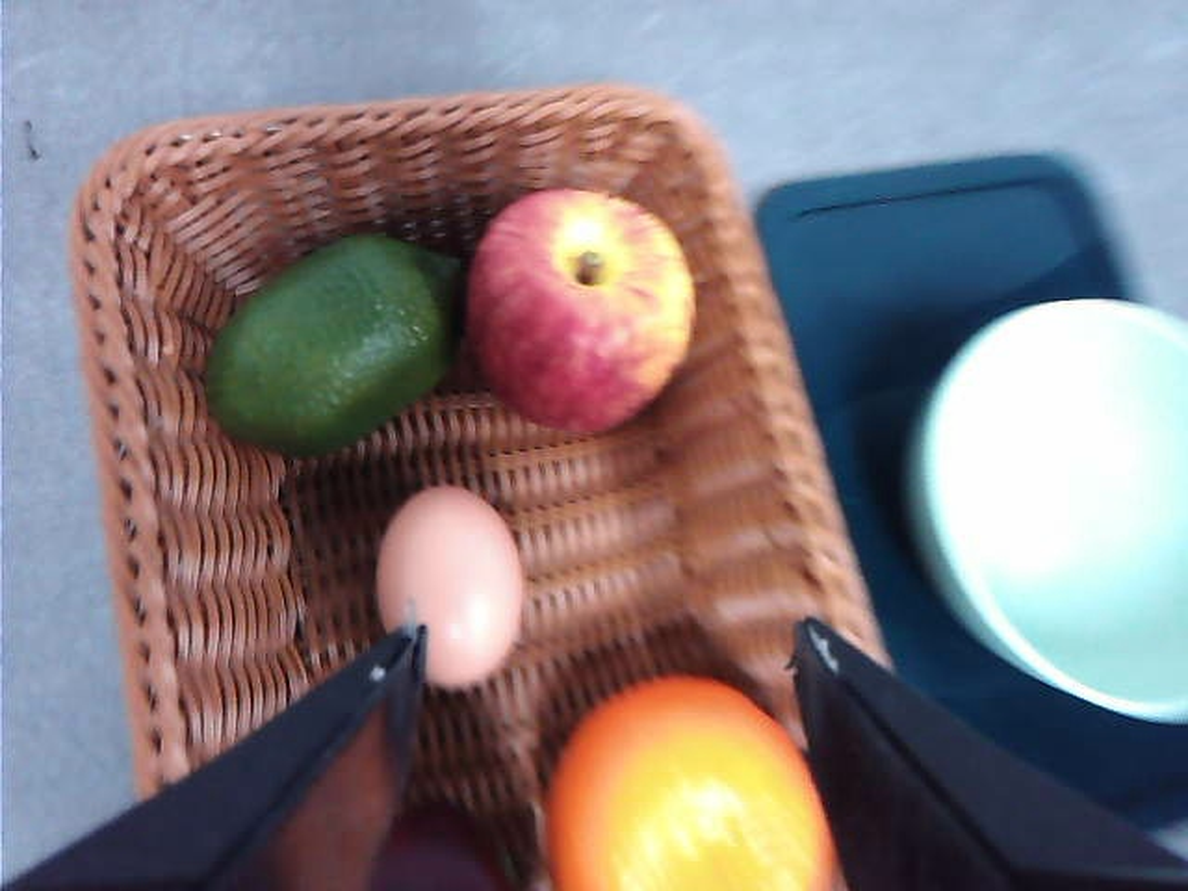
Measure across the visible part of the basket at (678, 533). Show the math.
Physical size ≈ 19.7 cm
Edges: (109, 532), (817, 441)
Size in the image = √((817 − 109)² + (532 − 441)²) = 714 px
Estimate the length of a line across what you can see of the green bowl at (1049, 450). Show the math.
Physical size ≈ 12.7 cm
Edges: (1047, 303), (1047, 682)
Size in the image = 682 − 303 = 379 px
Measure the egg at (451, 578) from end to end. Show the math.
Physical size ≈ 5.9 cm
Edges: (451, 487), (451, 687)
Size in the image = 687 − 487 = 200 px
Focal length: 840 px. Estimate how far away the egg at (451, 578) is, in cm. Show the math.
Depth = focal length × physical size / size in the image = 840 × 5.9 / 200 = 24.8 cm
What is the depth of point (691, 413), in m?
0.289
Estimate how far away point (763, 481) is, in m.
0.264
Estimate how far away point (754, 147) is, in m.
0.352
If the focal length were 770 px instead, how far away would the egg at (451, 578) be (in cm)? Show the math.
Depth = focal length × physical size / size in the image = 770 × 5.9 / 200 = 22.7 cm
